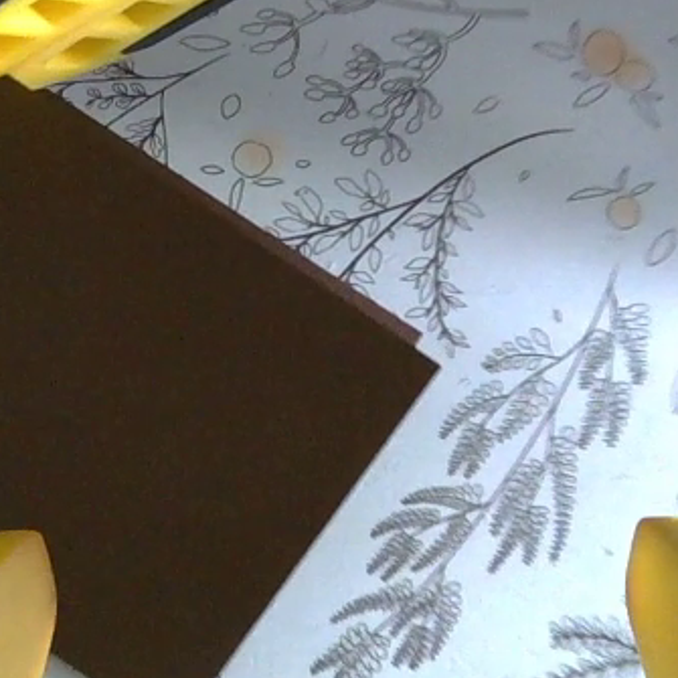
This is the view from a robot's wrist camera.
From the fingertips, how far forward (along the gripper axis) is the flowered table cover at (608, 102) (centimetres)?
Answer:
12.7
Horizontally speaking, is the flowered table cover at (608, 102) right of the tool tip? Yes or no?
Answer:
yes
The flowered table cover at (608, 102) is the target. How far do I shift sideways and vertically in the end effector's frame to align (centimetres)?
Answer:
right: 6.9 and up: 2.5
